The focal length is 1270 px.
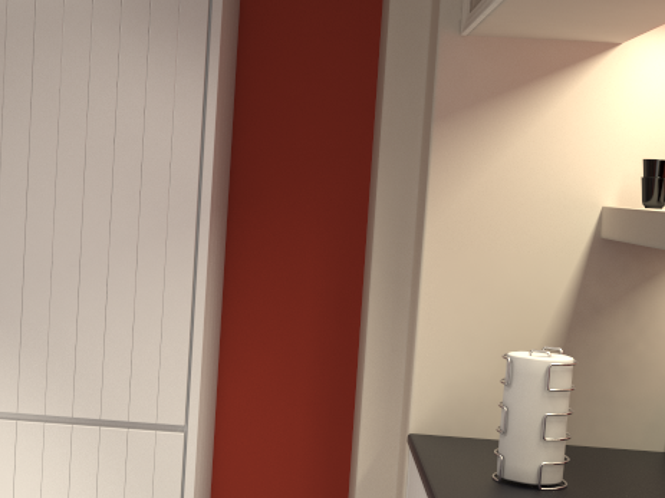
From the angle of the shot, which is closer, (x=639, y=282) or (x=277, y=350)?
(x=639, y=282)

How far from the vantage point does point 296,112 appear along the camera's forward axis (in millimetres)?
4092

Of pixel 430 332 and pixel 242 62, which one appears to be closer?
pixel 430 332

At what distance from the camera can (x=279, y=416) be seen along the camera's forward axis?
4144mm

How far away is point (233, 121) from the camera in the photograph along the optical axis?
4.09m

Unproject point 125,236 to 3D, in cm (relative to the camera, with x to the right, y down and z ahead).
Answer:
(-55, -4, 337)

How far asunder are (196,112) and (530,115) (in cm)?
87

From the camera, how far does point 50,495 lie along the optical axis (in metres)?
3.40

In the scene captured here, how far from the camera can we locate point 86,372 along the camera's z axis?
3.39 meters

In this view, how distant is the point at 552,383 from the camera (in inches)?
113

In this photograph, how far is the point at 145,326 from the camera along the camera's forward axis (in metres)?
3.38

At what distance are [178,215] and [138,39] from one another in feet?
1.56

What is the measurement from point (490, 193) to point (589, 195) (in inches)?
10.0

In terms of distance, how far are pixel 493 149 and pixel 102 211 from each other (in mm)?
1043

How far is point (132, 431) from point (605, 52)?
1590 millimetres

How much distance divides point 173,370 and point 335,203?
0.96 m

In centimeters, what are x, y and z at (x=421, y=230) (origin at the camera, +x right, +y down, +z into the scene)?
(24, -5, 348)

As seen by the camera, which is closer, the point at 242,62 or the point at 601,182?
the point at 601,182

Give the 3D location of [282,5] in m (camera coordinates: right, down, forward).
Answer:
(-0.16, -0.77, 4.08)

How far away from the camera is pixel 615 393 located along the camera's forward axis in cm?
345

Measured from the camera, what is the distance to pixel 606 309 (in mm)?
3435
